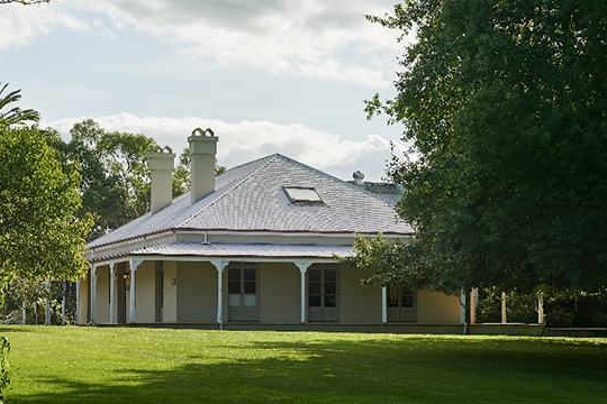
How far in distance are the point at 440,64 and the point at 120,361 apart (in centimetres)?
857

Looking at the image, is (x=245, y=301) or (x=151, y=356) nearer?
(x=151, y=356)

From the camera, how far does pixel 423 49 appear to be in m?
21.6

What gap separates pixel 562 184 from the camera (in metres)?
17.0

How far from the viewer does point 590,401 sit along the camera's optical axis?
483 inches

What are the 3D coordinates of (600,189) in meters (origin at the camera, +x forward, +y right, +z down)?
(16.50, 4.75, -0.21)

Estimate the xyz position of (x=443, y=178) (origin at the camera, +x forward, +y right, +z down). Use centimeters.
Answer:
(1952, 264, -43)

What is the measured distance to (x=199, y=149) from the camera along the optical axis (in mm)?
41080

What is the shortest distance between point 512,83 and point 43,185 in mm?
16890

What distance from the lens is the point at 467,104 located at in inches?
696

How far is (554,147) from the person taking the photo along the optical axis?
1634cm

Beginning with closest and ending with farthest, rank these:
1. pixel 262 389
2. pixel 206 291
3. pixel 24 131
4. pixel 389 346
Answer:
pixel 262 389 < pixel 389 346 < pixel 24 131 < pixel 206 291

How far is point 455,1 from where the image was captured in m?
18.7

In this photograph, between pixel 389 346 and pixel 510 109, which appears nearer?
pixel 510 109

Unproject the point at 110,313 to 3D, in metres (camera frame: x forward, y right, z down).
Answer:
(41.31, -7.71, 4.48)

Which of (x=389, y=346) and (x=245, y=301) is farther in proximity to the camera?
(x=245, y=301)

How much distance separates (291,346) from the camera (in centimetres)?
2150

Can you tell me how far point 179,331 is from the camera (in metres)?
26.6

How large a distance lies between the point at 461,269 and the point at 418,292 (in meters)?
20.3

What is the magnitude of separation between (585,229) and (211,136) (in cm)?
2610

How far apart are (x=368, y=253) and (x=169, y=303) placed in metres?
9.84

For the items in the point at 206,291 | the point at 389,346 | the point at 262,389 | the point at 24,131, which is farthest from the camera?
the point at 206,291

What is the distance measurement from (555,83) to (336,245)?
20845 millimetres
